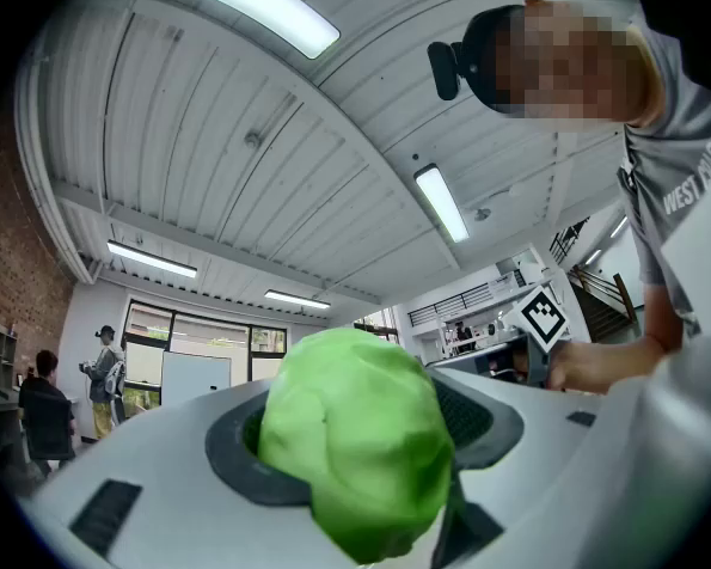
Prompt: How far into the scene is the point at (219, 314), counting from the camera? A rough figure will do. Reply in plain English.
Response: The depth at the point at (219, 314) is 3.3 metres.

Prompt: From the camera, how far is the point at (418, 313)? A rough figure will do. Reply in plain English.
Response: From the lens, the point at (418, 313) is about 8.3 metres away.

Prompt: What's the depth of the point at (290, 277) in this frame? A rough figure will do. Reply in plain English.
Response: The distance from the camera to the point at (290, 277) comes out to 2.7 metres.

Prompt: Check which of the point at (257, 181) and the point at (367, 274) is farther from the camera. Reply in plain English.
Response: Of the pair the point at (257, 181) and the point at (367, 274), the one farther out is the point at (367, 274).

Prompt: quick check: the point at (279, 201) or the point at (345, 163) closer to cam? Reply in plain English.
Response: Of the point at (279, 201) and the point at (345, 163), the one in front from the camera's view is the point at (345, 163).

